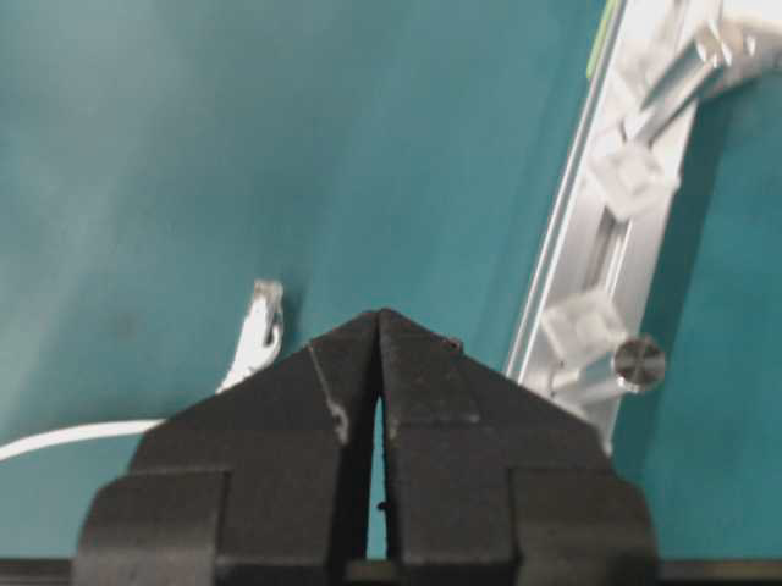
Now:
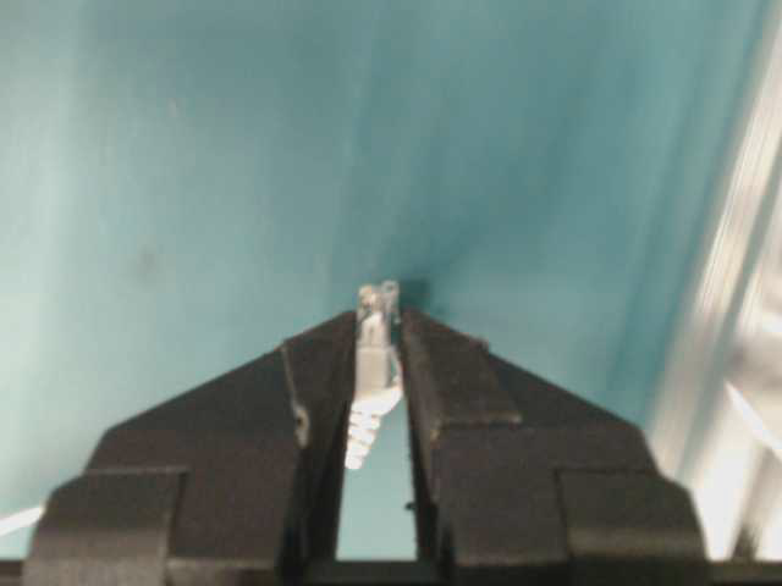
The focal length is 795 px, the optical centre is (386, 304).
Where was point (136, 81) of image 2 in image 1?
[153, 212]
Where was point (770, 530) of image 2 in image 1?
hidden
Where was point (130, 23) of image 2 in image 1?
[158, 179]
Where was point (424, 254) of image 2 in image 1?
hidden
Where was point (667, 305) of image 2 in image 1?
hidden
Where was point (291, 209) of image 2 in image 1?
[238, 305]
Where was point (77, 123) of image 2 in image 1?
[108, 232]
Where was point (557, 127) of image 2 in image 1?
[422, 276]
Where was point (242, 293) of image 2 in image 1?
[192, 358]
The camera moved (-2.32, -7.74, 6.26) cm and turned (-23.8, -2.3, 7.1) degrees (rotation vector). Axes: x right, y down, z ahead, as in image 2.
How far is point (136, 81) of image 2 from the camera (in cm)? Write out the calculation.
Same point in image 1: (153, 212)
Lens distortion: small
Without the rotation = (153, 212) rotated by (23.8, 2.3, -7.1) degrees = (124, -124)
Shift in y = -124 − 81 = -205 px
Pixels from centre = -124 − 304 = -428 px
Depth = (focal length × move down − pixels from centre × move ahead) / shift = (795 × (-7.74) − (-428) × 6.26) / (-205) = (-6153.3 − (-2679.28)) / (-205) = -3474.02 / (-205) = 16.9 cm
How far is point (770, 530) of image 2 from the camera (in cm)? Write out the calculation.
Same point in image 1: hidden, so can't triangulate
Estimated depth ≈ 15.8 cm
